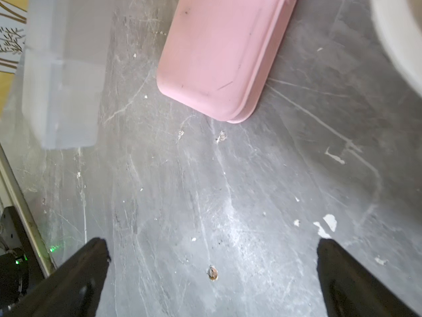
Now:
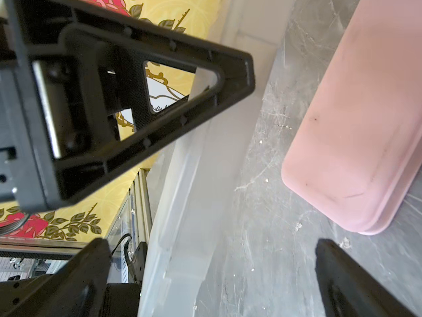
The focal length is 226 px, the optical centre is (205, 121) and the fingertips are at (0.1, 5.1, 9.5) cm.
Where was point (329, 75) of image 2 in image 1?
out of view
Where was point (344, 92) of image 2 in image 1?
out of view
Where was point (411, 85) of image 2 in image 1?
out of view
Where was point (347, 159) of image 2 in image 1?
[218, 50]
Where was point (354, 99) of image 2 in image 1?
out of view
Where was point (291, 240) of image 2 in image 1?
[175, 149]
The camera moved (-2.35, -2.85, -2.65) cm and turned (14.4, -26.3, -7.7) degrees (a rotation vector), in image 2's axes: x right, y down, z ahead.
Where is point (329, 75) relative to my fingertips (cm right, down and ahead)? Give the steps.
Same point in image 1: out of view, so can't triangulate
Depth by eye ≈ 21.2 cm
Right of the camera ≈ 11.6 cm
Down from the camera ≈ -4.1 cm
From the fingertips = (right, down, depth) − fingertips = (11.6, -4.1, 21.2) − (0.1, 5.1, 9.5) = (11.5, -9.2, 11.7) cm
Between the fingers? no
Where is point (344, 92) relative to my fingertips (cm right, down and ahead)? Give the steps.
Same point in image 1: out of view, so can't triangulate
Depth by eye ≈ 19.5 cm
Right of the camera = (x − centre x) × depth / focal length = (344 − 205) × 19.5 / 226 = 12.0 cm
Down from the camera = (y − centre y) × depth / focal length = (92 − 121) × 19.5 / 226 = -2.5 cm
From the fingertips = (right, down, depth) − fingertips = (12.0, -2.5, 19.5) − (0.1, 5.1, 9.5) = (11.9, -7.6, 10.0) cm
Between the fingers? no
